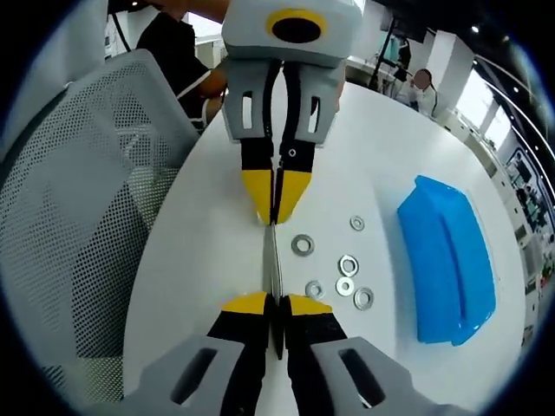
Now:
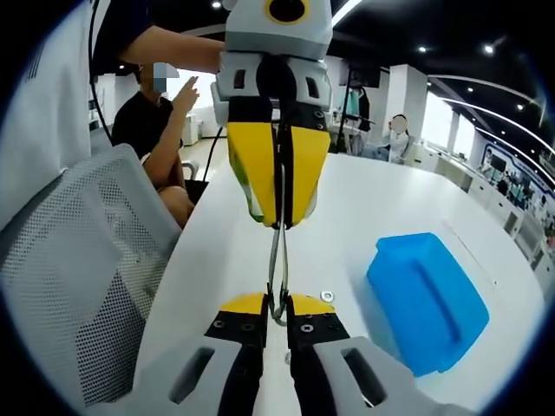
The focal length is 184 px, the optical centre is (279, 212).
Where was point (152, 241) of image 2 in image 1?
[165, 148]
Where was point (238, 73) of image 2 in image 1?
moved
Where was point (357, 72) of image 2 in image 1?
[402, 22]
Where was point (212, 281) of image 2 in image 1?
[230, 188]
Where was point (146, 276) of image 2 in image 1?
[155, 185]
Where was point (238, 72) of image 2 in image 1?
moved
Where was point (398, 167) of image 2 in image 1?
[431, 123]
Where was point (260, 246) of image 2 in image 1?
hidden
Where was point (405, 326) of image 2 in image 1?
[429, 278]
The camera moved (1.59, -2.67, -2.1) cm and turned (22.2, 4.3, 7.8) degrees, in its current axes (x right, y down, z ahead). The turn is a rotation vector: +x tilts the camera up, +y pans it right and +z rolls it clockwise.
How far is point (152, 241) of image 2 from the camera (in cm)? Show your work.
In image 1: (165, 148)
Lens distortion: too large to triangulate
Depth ≈ 21.0 cm
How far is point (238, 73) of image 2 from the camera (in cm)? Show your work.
In image 1: it moved, so can't triangulate
Depth ≈ 9.1 cm
